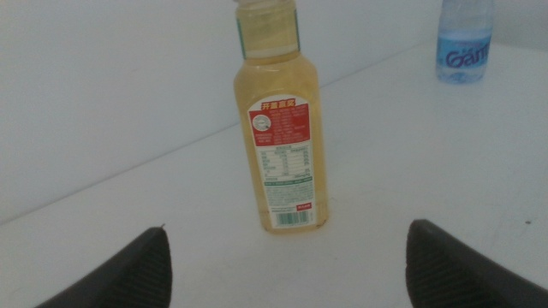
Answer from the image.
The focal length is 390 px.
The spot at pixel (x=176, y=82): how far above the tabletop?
7.9 cm
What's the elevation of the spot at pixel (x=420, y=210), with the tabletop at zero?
0.0 cm
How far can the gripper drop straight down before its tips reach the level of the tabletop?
13.9 cm
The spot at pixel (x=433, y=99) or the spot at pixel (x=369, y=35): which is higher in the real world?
The spot at pixel (x=369, y=35)
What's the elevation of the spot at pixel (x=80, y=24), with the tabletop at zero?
16.7 cm
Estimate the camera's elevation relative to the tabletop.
22.7 cm
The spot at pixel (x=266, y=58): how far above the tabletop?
15.2 cm
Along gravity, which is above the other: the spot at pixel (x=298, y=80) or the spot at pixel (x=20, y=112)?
The spot at pixel (x=298, y=80)
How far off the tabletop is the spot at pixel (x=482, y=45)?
5.0 cm
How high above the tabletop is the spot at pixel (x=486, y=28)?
7.0 cm
